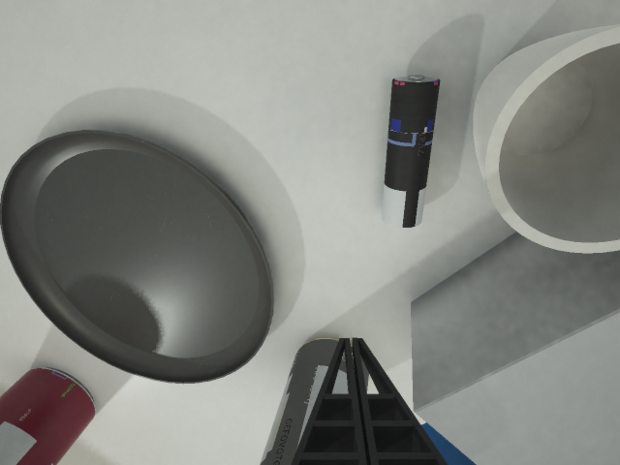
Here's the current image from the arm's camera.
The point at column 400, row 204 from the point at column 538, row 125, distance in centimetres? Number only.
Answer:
7.2
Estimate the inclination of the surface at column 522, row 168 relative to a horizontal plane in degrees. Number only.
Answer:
82
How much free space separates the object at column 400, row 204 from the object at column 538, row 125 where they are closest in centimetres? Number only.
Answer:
1.6
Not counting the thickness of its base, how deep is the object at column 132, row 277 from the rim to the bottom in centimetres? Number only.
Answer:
1.3
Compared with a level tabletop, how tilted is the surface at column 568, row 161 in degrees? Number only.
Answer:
82
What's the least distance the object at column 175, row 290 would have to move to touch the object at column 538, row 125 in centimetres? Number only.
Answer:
12.3
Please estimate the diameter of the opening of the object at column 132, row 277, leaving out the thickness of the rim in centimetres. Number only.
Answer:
19.1
